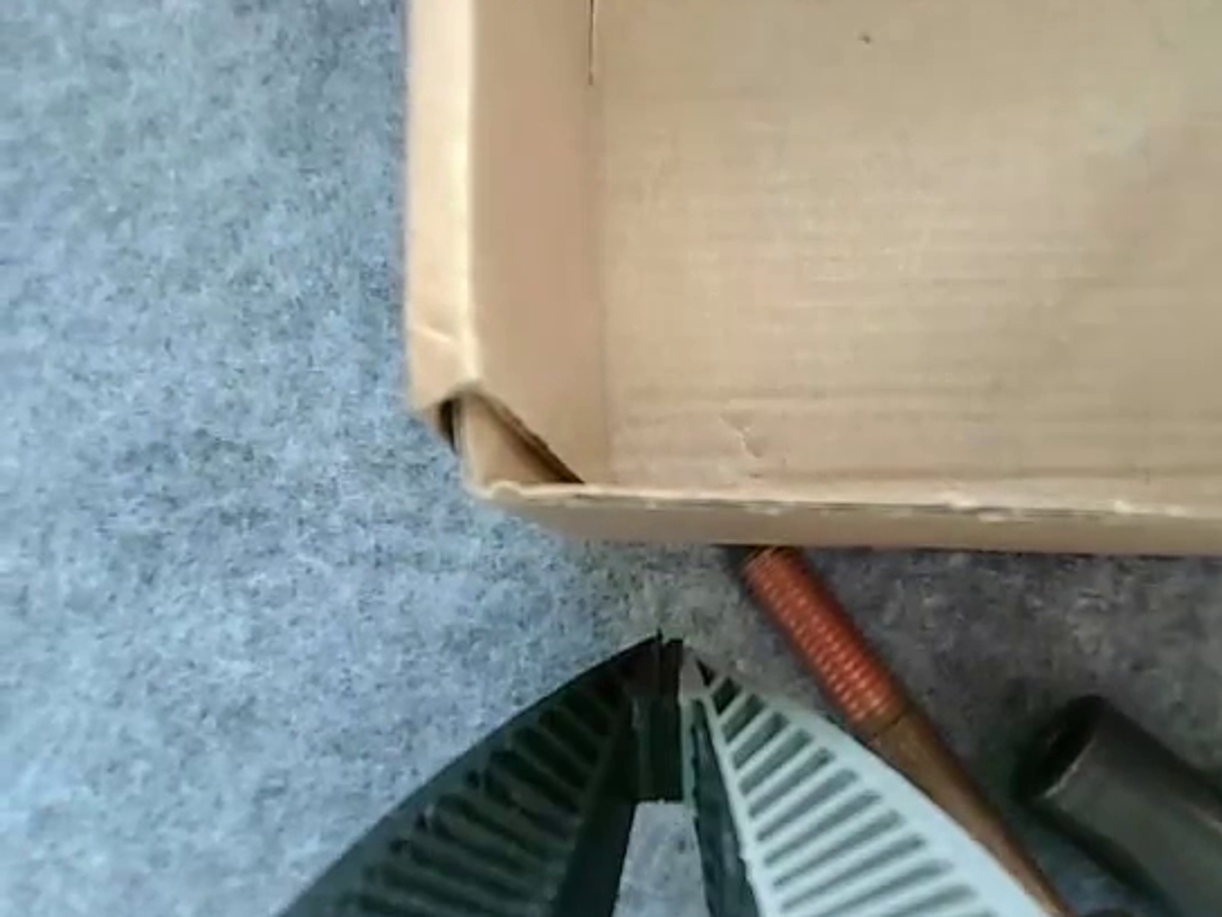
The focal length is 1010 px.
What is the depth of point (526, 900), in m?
0.083
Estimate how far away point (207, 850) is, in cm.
13.2
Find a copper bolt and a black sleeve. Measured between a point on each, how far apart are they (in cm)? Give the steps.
Copper bolt: at (843, 650), depth ≈ 12.9 cm
Black sleeve: at (1171, 832), depth ≈ 12.3 cm
Difference in the image plane ≈ 4.4 cm
Depth difference = 12.9 − 12.3 = 0.6 cm
Straight-line distance = √(difference in the image plane² + depth difference²) = √(4.4² + 0.6²) = 4.4 cm
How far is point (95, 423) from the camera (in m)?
0.135
